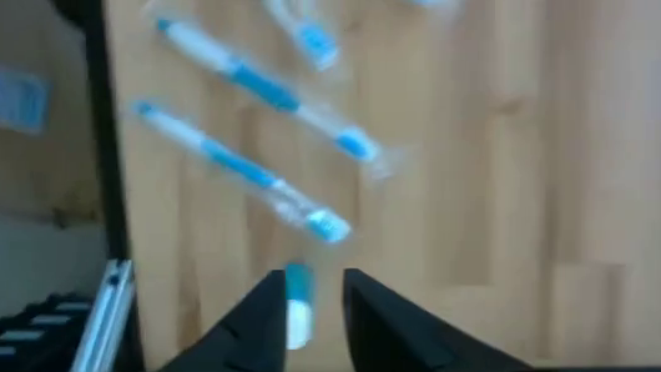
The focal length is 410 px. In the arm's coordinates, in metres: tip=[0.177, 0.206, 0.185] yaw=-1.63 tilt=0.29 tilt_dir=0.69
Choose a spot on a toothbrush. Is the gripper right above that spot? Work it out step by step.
Toothbrush: pixel (308, 216)
Going straight down, the gripper lands at: (351, 206)
Offset right in the picture ≈ -0.031 m
Offset up in the picture ≈ -0.008 m
Picture right, in the arm's axes = (cos(yaw), sin(yaw)) = (cos(-1.63), sin(-1.63)) = (-0.059, -0.998)
Picture up, in the arm's axes = (-sin(yaw), cos(yaw)) = (0.998, -0.059)
Move = offset right · picture right + offset up · picture up = -0.031 · (-0.059, -0.998) + (-0.008) · (0.998, -0.059) = (-0.006, 0.031) m
Target = tip + move = (0.177, 0.206) + (-0.006, 0.031) = (0.171, 0.237) m
Length of the move = √((-0.006)² + 0.031²) = 0.032 m
Lined up (within 0.02 m)? 0.032 ≥ 0.02, so no
